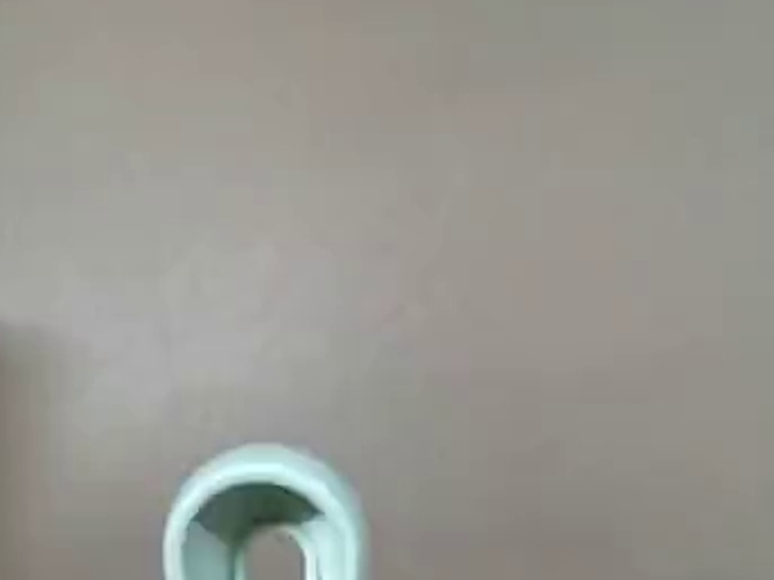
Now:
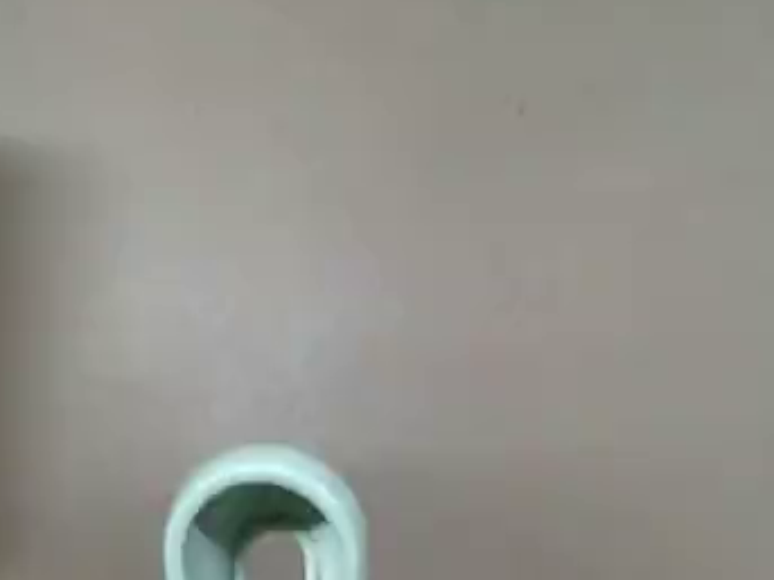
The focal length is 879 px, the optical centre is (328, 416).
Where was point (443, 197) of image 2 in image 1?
[392, 378]
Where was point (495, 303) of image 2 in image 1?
[443, 483]
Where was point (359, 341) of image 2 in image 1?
hidden
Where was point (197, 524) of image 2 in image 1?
moved
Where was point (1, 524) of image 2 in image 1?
out of view
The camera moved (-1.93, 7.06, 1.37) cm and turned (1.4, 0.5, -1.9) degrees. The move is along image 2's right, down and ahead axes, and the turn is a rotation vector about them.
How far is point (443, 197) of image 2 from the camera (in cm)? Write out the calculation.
Same point in image 1: (392, 378)
Lens distortion: small
Without the rotation = (392, 378) rotated by (-1.4, -0.5, 1.9) degrees = (385, 402)
Shift in y = 402 - 197 = 205 px
Pixels from centre = 402 - 416 = -14 px
Depth = (focal length · move down - pixels from centre · move ahead) / shift = (879 · 7.06 - (-14) · 1.37) / 205 = (6205.74 - (-19.18)) / 205 = 6224.92 / 205 = 30.4 cm
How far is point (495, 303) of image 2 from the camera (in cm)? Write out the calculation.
Same point in image 1: (443, 483)
Lens distortion: small
Without the rotation = (443, 483) rotated by (-1.4, -0.5, 1.9) degrees = (433, 508)
Shift in y = 508 - 303 = 205 px
Pixels from centre = 508 - 416 = 92 px
Depth = (focal length · move down - pixels from centre · move ahead) / shift = (879 · 7.06 - 92 · 1.37) / 205 = (6205.74 - 126.04) / 205 = 6079.7 / 205 = 29.7 cm
